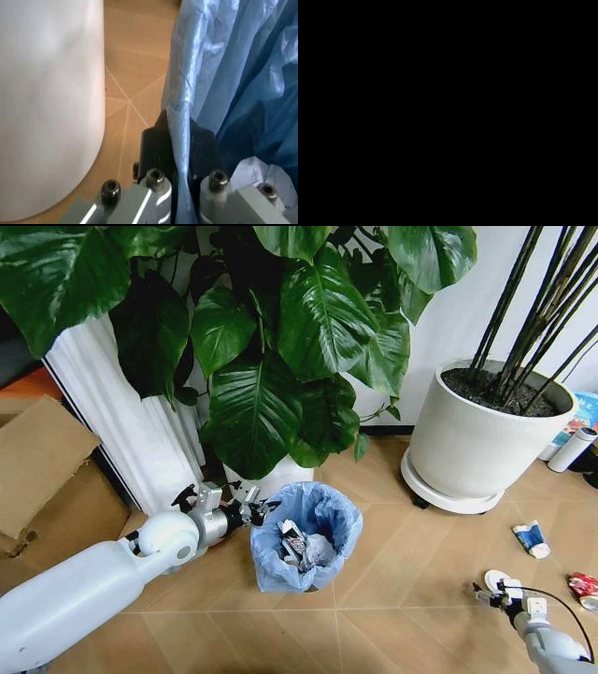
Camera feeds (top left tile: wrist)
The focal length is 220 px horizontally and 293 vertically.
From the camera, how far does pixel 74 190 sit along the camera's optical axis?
45.0 cm

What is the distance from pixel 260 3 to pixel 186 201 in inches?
4.62

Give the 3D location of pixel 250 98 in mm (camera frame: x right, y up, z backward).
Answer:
(98, 10, -212)

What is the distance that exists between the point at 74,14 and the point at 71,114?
0.366ft

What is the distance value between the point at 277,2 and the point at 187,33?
10.2cm

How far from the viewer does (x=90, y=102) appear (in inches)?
13.97

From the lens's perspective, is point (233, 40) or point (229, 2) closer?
point (229, 2)

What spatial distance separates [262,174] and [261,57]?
113mm

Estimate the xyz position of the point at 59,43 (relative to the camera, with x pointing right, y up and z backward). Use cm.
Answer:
(-9.7, 5.5, -24.7)

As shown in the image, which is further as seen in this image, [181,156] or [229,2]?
[229,2]

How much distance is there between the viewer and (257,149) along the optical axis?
0.850 ft

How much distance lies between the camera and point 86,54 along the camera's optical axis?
29.9 cm

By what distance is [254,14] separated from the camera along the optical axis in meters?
0.155

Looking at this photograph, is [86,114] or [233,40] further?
[86,114]

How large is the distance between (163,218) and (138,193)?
1.9 centimetres

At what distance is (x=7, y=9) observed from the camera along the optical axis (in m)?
0.190

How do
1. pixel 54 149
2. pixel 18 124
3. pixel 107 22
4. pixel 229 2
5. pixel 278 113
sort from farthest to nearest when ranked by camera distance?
pixel 107 22
pixel 54 149
pixel 18 124
pixel 278 113
pixel 229 2

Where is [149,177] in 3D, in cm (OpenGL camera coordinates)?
(0.0, -2.1, -9.3)

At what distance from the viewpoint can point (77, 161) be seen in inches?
15.64

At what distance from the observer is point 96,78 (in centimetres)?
35.8

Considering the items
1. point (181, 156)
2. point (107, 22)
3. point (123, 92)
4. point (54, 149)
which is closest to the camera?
point (181, 156)

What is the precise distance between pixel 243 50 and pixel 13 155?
284 mm

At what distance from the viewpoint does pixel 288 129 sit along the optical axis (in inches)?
9.14
